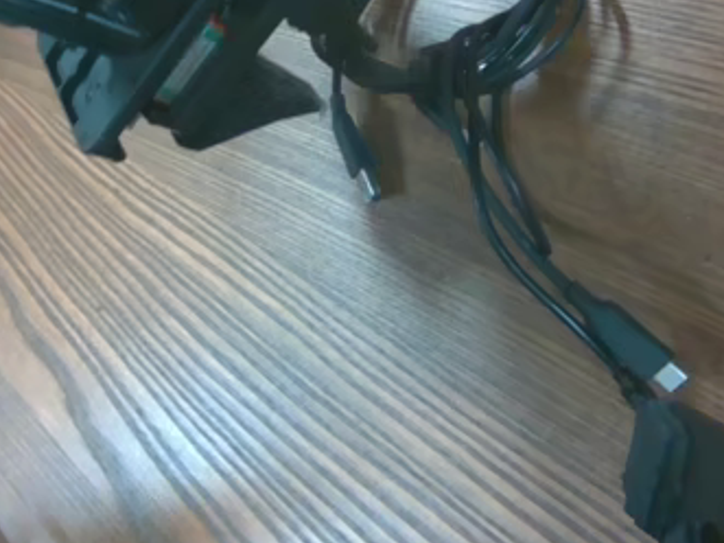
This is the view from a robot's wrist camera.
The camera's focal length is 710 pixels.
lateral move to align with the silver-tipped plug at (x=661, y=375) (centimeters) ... right 11.0
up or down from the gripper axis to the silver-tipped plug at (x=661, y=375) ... down
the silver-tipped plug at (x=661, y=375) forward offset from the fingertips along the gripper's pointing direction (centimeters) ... 10.1
